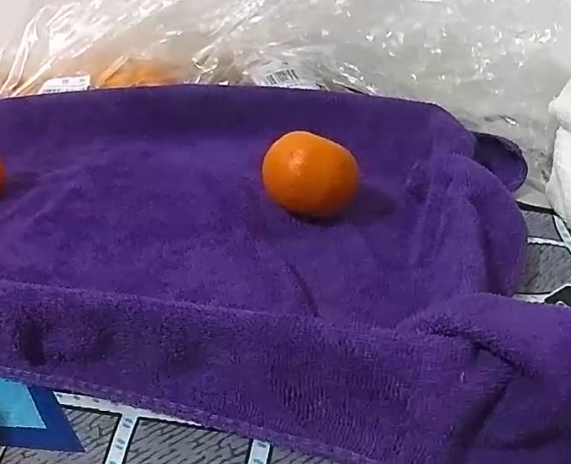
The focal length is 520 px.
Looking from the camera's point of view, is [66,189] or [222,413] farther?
[66,189]

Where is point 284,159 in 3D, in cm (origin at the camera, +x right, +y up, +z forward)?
(0.0, 3.1, 22.5)

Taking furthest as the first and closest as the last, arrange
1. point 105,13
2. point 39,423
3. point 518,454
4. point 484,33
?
1. point 105,13
2. point 484,33
3. point 39,423
4. point 518,454

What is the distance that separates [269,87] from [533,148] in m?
0.178

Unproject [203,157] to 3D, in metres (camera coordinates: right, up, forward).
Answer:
(-0.046, 0.044, 0.298)

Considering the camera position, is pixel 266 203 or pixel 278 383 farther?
pixel 266 203

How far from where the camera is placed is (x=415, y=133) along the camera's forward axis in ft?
0.922

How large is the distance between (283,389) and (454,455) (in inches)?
1.99

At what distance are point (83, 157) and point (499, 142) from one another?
24.7 centimetres

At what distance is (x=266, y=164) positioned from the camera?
0.757ft

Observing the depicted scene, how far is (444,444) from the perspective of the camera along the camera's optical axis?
124mm

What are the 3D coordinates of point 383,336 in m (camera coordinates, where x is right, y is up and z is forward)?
(0.025, -0.026, 0.129)

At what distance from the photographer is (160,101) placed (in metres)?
0.319

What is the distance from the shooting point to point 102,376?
0.151m

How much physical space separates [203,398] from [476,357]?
7.8 centimetres

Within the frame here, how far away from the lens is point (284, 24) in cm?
37.2

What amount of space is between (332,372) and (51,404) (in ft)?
0.311

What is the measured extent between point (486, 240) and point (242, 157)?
157 millimetres

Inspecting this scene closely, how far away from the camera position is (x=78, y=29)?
0.397 m

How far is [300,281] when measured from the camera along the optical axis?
19.9 centimetres

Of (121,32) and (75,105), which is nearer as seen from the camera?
(75,105)

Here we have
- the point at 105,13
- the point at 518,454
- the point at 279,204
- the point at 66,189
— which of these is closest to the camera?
the point at 518,454

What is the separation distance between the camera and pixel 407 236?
229 mm
